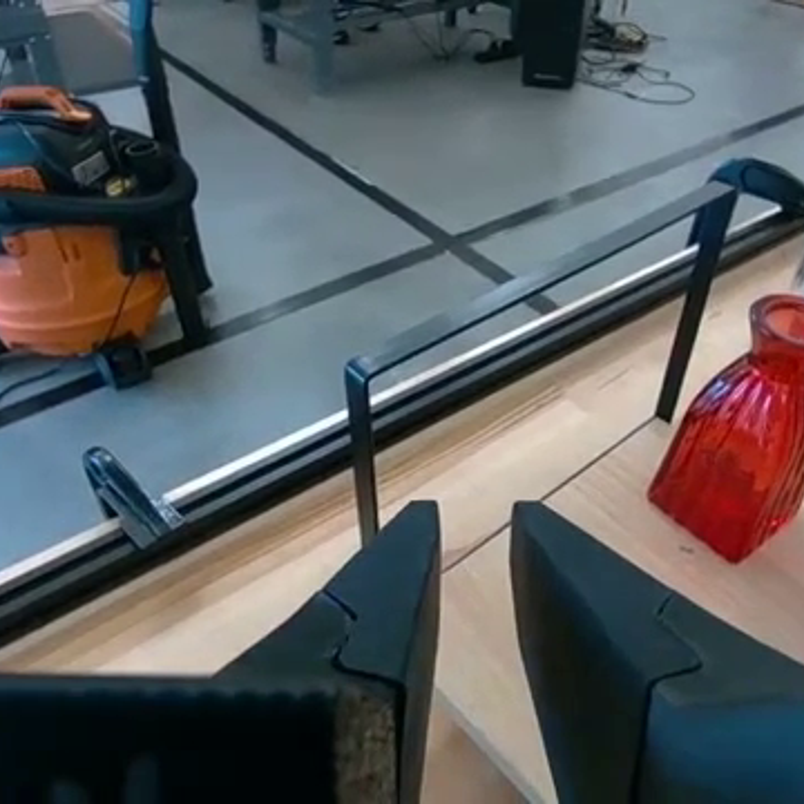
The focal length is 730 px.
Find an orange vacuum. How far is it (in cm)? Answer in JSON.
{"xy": [68, 199], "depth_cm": 152.6}
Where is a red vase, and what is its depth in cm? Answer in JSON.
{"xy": [738, 465], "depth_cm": 30.9}
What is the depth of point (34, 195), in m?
1.507
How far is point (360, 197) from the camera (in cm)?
260.8
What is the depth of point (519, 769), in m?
0.260
